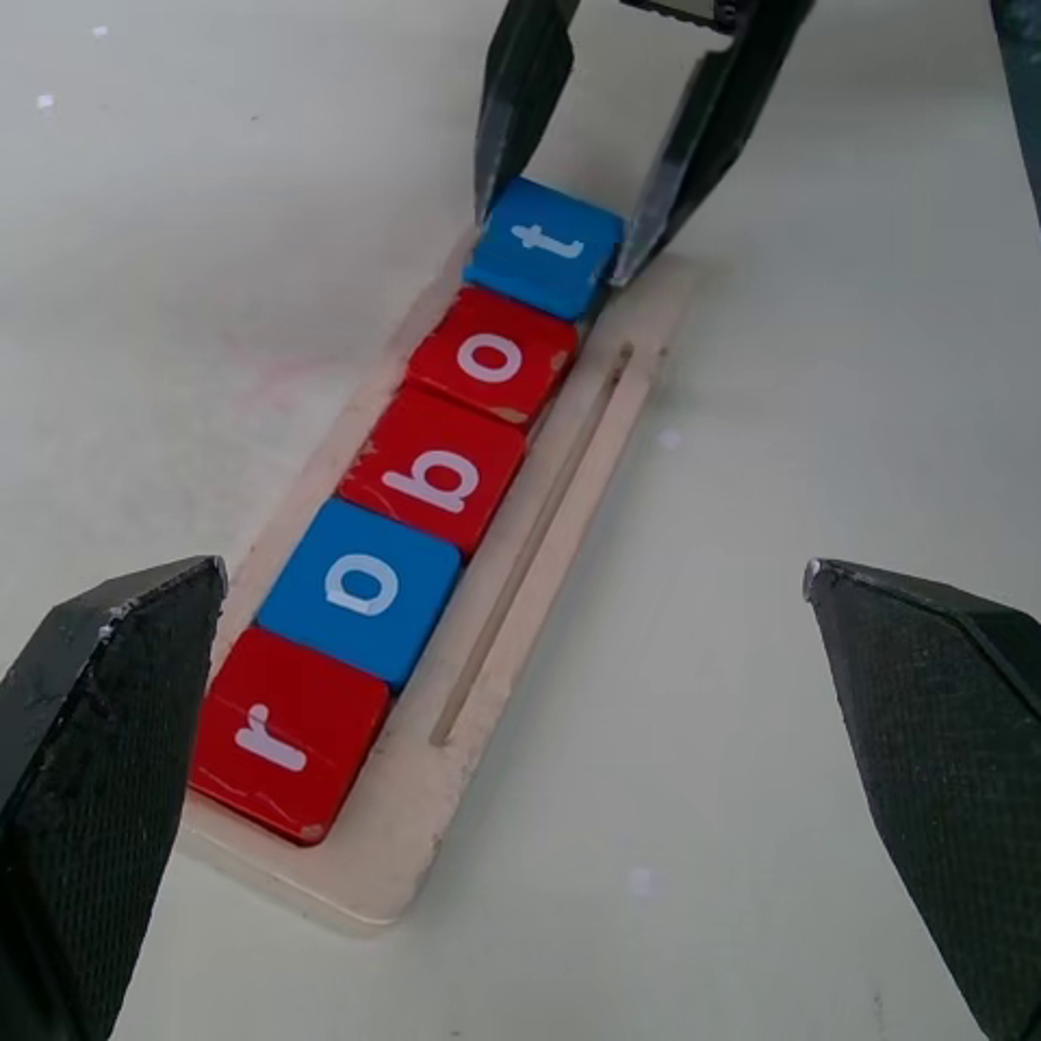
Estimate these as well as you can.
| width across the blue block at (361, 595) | 3.1 cm |
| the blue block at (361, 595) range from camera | 16.6 cm |
